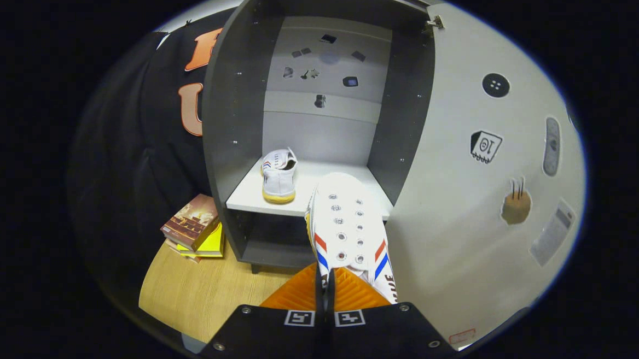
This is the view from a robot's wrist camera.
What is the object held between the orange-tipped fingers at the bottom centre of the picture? a white shoe
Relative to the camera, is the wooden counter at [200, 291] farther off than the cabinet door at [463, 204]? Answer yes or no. yes
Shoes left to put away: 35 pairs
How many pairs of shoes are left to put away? 35 pairs
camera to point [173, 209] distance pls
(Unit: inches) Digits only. 28.2
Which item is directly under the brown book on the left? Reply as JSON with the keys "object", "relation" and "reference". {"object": "yellow book", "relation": "under", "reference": "brown book"}
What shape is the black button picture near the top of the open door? round
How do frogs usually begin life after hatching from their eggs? Most frogs begin life as tadpoles that swim in water.
